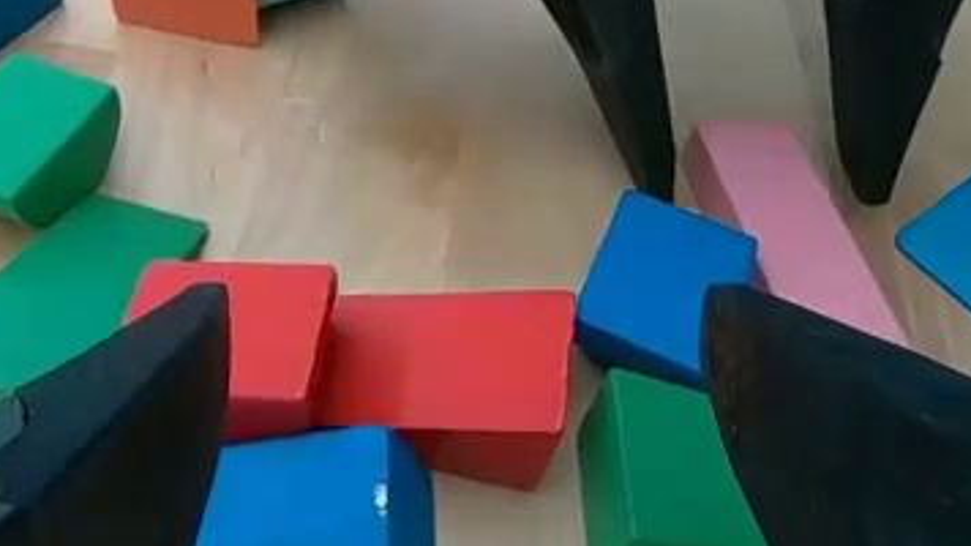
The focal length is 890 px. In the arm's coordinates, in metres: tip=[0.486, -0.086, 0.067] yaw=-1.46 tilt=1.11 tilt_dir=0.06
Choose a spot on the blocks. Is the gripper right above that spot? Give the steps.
Blocks: at (437, 378)
Going straight down, the gripper lands at: (414, 502)
Offset right in the picture: about 0.005 m
Offset up in the picture: about 0.023 m
Picture right, in the arm's axes = (cos(yaw), sin(yaw)) = (cos(-1.46), sin(-1.46)) = (0.111, -0.994)
Picture up, in the arm's axes = (-sin(yaw), cos(yaw)) = (0.994, 0.111)
Move = offset right * picture right + offset up * picture up = 0.005 * (0.111, -0.994) + 0.023 * (0.994, 0.111) = (0.023, -0.002) m
Goal = tip + move = (0.486, -0.086) + (0.023, -0.002) = (0.509, -0.088) m
Distance to move = sqrt(0.023^2 + (-0.002)^2) = 0.023 m
Lined up (within 0.02 m)? 0.023 >= 0.02, so no
